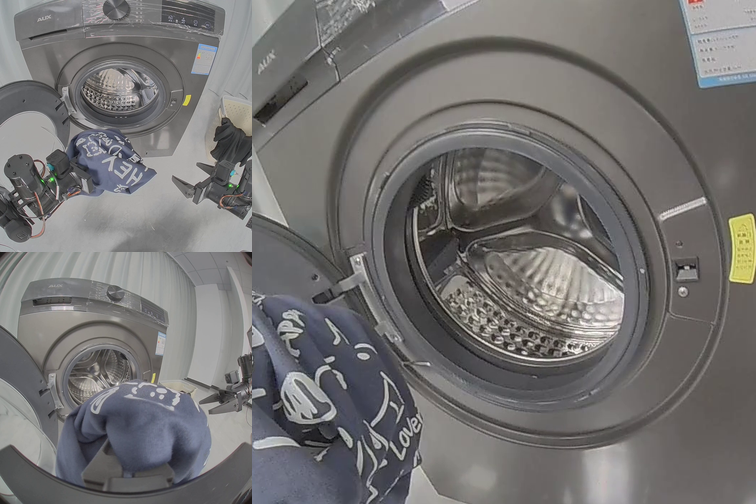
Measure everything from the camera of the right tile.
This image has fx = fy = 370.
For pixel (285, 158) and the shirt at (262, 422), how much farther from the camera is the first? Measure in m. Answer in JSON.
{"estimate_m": 0.321}

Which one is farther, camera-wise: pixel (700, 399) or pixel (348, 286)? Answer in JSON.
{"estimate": "pixel (348, 286)"}

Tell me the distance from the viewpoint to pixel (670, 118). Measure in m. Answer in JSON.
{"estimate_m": 0.258}

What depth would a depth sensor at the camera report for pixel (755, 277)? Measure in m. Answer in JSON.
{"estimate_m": 0.261}

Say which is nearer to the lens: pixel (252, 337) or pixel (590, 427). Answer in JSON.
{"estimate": "pixel (252, 337)"}

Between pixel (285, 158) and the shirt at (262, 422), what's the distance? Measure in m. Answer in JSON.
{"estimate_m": 0.415}

